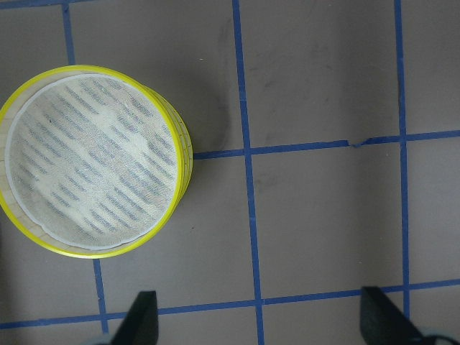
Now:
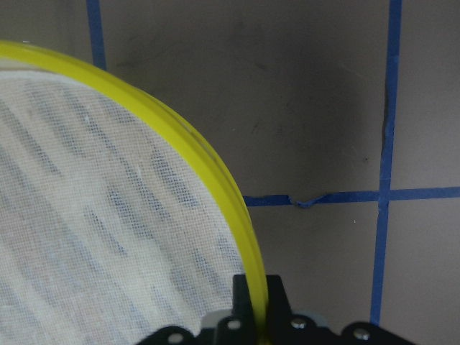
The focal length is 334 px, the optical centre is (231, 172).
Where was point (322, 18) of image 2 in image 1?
[360, 39]
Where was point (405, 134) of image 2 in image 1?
[411, 101]
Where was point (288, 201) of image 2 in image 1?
[347, 144]
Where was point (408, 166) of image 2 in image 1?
[415, 120]
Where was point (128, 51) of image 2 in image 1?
[256, 61]
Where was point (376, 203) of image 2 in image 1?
[399, 143]
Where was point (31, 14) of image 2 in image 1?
[205, 43]
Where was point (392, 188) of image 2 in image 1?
[407, 133]
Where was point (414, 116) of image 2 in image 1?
[415, 91]
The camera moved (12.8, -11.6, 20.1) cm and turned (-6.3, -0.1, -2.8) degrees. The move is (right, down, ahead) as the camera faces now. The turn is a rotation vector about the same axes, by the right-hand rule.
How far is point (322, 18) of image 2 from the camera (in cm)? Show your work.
Same point in image 1: (360, 39)
Lens distortion: small
Corrected for the turn = (360, 39) rotated by (6.3, 0.1, 2.8) degrees = (375, 1)
Parallax in x = 375 − 322 = 53 px
Pixels from centre = 375 − 231 = 144 px
Depth = (focal length × move right − pixels from centre × move ahead) / parallax = (334 × 12.8 − 144 × 20.1) / 53 = (4275.2 − 2894.4) / 53 = 1380.8 / 53 = 26.1 cm
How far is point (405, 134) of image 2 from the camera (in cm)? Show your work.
Same point in image 1: (411, 101)
Lens distortion: small
Corrected for the turn = (411, 101) rotated by (6.3, 0.1, 2.8) degrees = (421, 71)
Parallax in y = 71 − 134 = -63 px
Pixels from centre = 71 − 172 = -101 px
Depth = (focal length × move down − pixels from centre × move ahead) / parallax = (334 × (-11.6) − (-101) × 20.1) / (-63) = (-3874.4 − (-2030.1)) / (-63) = -1844.3 / (-63) = 29.3 cm
